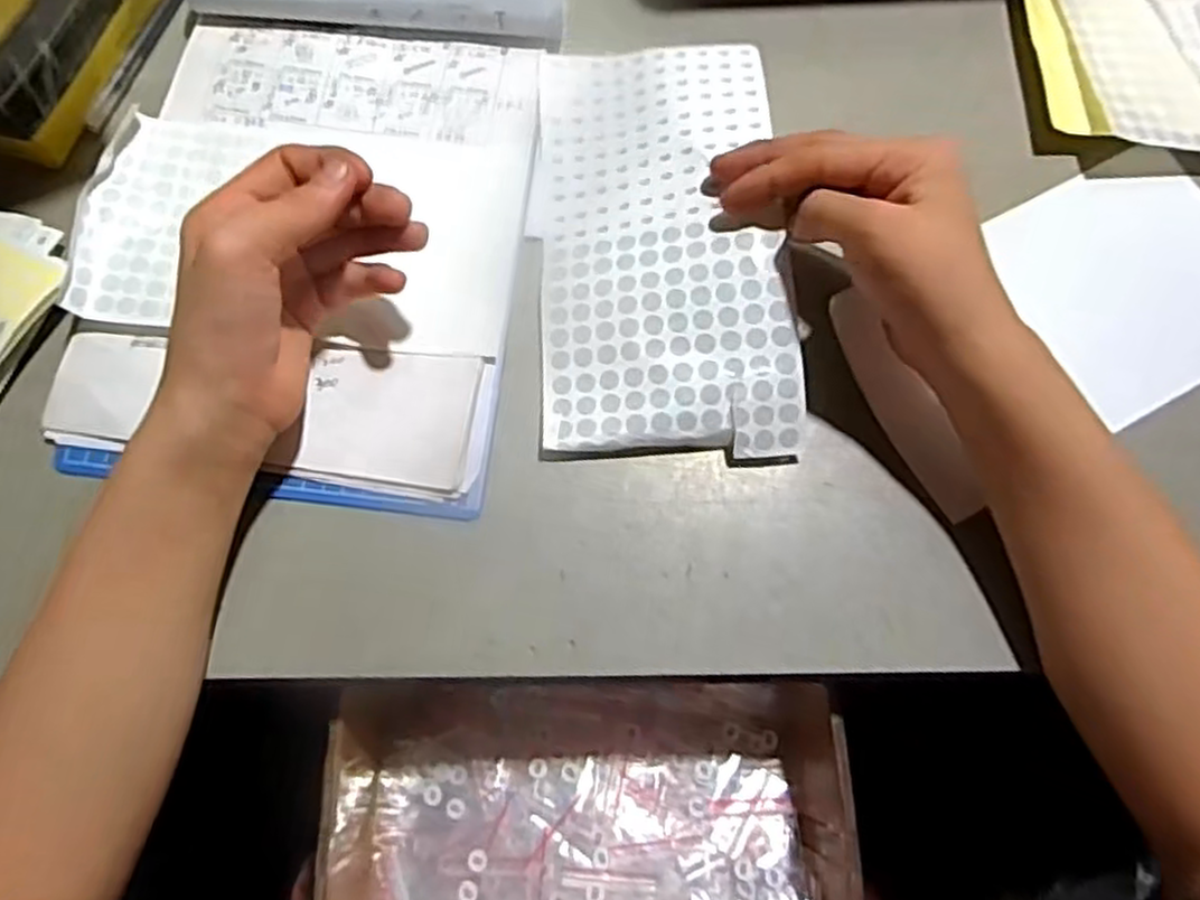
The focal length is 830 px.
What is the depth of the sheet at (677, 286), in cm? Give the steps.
Edge pixels: (651, 49), (674, 450)
Actual size ≈ 21.1 cm
Apparent size = √((674 − 651)² + (450 − 49)²) = 402 px
Distance from the camera = focal length × actual size / apparent size = 830 × 21.1 / 402 = 43.6 cm
